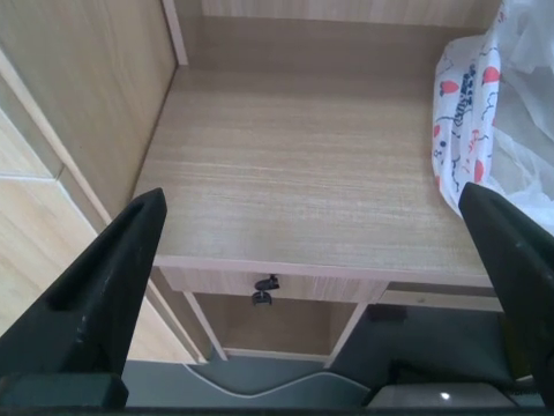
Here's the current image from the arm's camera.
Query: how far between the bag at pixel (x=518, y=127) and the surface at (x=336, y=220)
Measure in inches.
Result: 11.3 in
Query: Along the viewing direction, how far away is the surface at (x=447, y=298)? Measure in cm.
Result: 48.6 cm
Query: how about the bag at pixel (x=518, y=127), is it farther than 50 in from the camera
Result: no
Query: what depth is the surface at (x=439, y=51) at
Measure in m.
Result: 0.609 m
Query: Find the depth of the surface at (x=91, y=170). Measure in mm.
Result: 356 mm
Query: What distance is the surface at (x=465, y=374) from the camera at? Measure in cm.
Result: 97.7 cm
